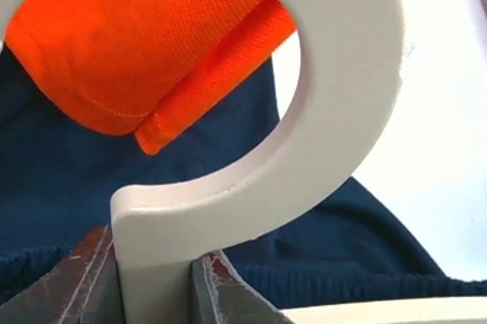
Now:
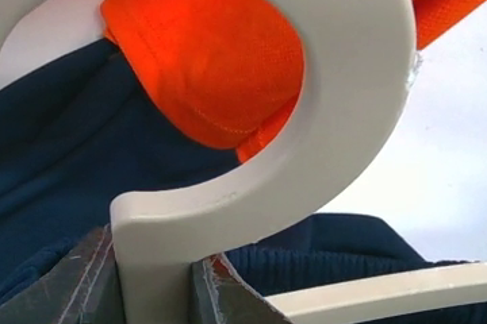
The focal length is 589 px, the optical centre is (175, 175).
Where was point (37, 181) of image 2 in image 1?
out of view
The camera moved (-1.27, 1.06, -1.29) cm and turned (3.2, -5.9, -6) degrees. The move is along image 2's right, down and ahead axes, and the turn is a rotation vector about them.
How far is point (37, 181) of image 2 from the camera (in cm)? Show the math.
Match in image 1: out of view, so can't triangulate
Depth by eye ≈ 29.2 cm
